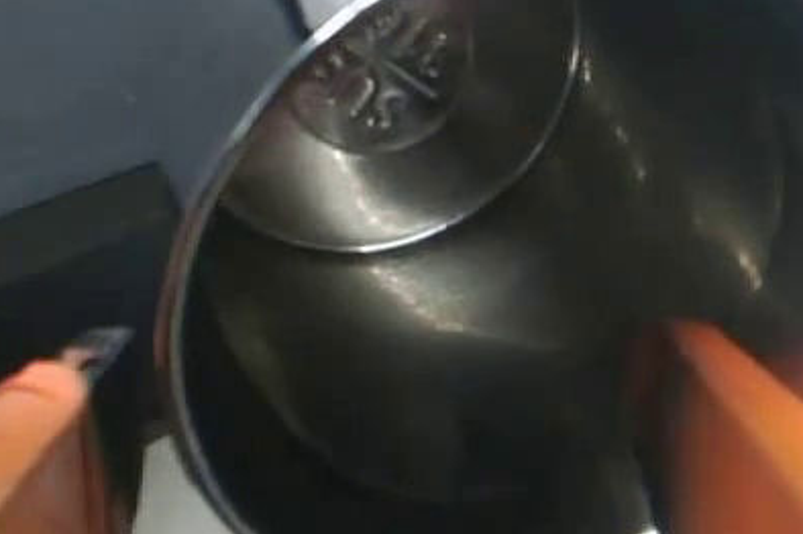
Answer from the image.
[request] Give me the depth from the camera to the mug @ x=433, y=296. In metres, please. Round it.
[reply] That's 0.16 metres.
